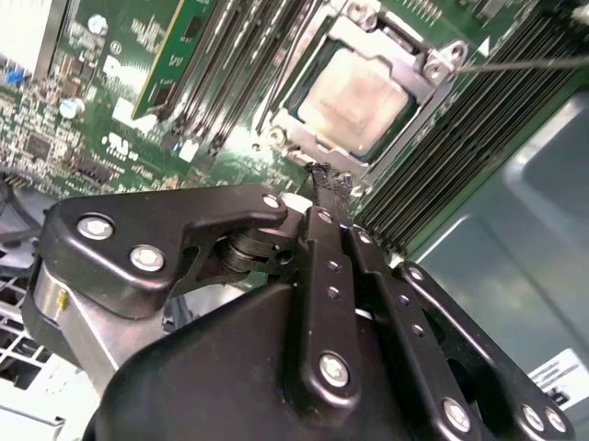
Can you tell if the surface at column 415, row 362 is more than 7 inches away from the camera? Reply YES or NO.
NO.
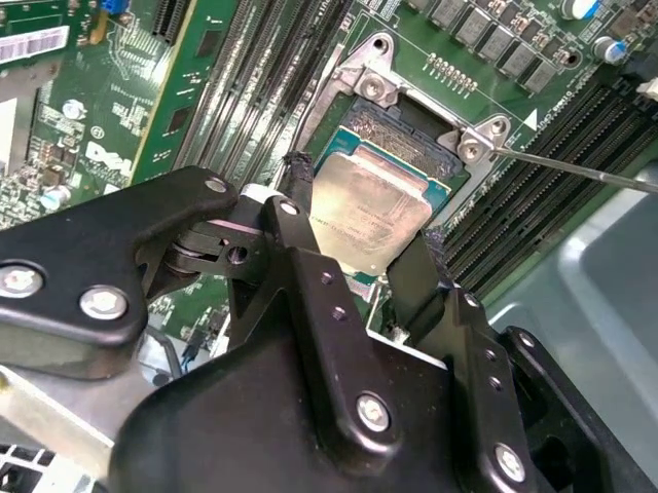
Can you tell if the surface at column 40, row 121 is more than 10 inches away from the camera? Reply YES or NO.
NO.
